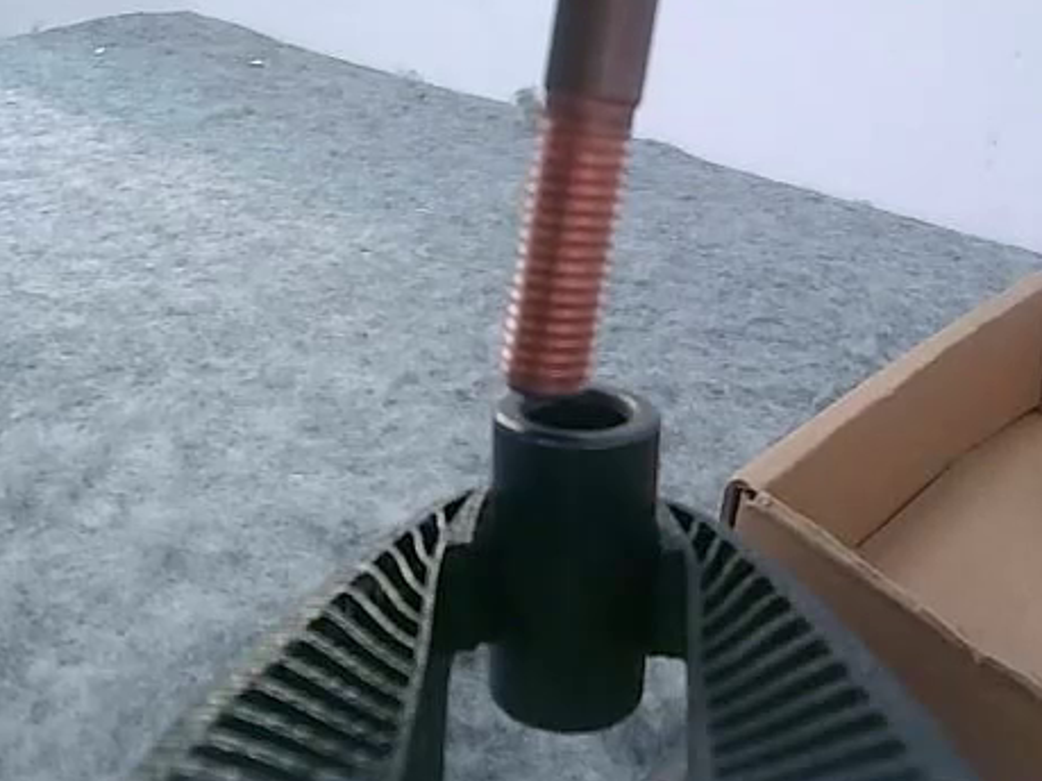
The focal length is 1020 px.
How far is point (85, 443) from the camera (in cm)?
24.7
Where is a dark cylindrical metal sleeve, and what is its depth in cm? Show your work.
Pixel: (566, 532)
Edges: (491, 559), (654, 559)
Apparent span = 654 - 491 = 163 px
Actual span ≈ 1.8 cm
Distance from the camera = focal length × actual span / apparent span = 1020 × 1.8 / 163 = 11.3 cm
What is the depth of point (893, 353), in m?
0.325
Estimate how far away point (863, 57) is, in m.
0.430
